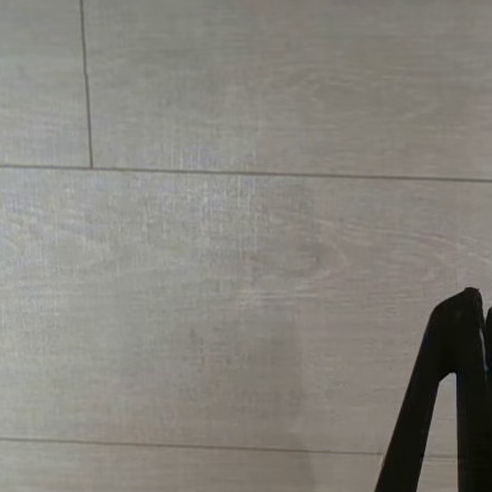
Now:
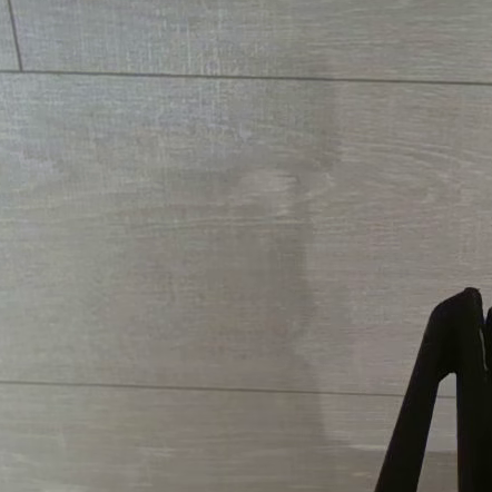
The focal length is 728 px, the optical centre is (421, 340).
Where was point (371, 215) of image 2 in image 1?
[379, 289]
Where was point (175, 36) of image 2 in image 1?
[221, 141]
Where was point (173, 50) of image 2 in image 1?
[219, 152]
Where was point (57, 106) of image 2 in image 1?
[118, 196]
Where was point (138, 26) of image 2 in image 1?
[192, 133]
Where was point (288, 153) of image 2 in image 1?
[311, 236]
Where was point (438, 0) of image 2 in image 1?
[437, 114]
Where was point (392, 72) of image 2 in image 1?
[399, 171]
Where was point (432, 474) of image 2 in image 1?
out of view
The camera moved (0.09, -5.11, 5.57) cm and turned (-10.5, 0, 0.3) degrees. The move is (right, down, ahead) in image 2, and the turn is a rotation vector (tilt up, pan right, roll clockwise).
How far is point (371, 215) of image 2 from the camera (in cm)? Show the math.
Same point in image 1: (379, 289)
Lens distortion: small
With the camera's turn undone = (379, 289) rotated by (10.5, 0, -0.3) degrees = (377, 152)
Disparity in y = 152 - 215 = -63 px
Pixels from centre = 152 - 340 = -188 px
Depth = (focal length · move down - pixels from centre · move ahead) / disparity = (728 · (-5.11) - (-188) · 5.57) / (-63) = (-3720.08 - (-1047.16)) / (-63) = -2672.92 / (-63) = 42.4 cm
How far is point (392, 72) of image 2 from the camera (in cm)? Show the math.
Same point in image 1: (399, 171)
Lens distortion: small
With the camera's turn undone = (399, 171) rotated by (10.5, 0, -0.3) degrees = (396, 23)
Disparity in y = 23 - 72 = -49 px
Pixels from centre = 23 - 340 = -317 px
Depth = (focal length · move down - pixels from centre · move ahead) / disparity = (728 · (-5.11) - (-317) · 5.57) / (-49) = (-3720.08 - (-1765.69)) / (-49) = -1954.39 / (-49) = 39.9 cm
